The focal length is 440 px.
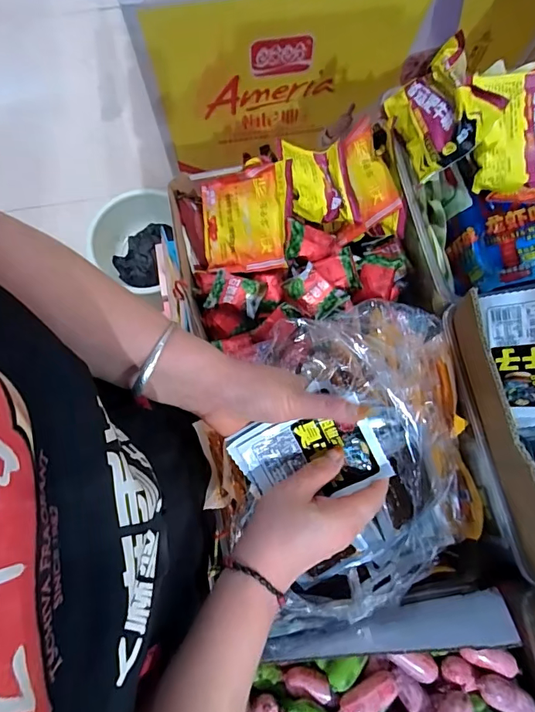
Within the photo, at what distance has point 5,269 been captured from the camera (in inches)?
11.89

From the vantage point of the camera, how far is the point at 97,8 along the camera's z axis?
1566mm

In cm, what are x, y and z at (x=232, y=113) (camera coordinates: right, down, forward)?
(-8.3, -57.3, 104.2)

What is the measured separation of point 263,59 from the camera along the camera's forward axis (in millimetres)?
922

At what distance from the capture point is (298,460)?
390mm

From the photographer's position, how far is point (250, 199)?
1.847 feet

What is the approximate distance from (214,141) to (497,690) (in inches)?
45.99

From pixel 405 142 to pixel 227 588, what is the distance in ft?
1.64

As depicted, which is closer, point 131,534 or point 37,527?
point 37,527

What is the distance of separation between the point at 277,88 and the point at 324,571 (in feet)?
3.23

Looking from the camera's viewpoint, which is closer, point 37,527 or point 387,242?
point 37,527

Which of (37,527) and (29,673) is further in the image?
(37,527)

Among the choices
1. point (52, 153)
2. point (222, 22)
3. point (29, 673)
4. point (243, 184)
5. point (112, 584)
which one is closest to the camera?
point (29, 673)

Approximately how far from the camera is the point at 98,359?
338mm

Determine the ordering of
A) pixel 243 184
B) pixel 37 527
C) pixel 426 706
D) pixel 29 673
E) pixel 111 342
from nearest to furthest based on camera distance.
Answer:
pixel 29 673 → pixel 37 527 → pixel 111 342 → pixel 426 706 → pixel 243 184

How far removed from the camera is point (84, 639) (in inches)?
7.73

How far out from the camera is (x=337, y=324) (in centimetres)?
49.4

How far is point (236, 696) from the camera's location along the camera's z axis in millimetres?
284

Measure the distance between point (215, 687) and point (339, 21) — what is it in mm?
1071

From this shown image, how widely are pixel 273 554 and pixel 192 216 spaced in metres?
0.47

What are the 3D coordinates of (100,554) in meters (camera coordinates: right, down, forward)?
(-0.078, 0.093, 0.207)

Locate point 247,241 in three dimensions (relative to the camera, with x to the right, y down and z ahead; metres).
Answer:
(-0.027, -0.149, 0.574)

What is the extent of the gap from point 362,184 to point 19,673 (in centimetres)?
57.2
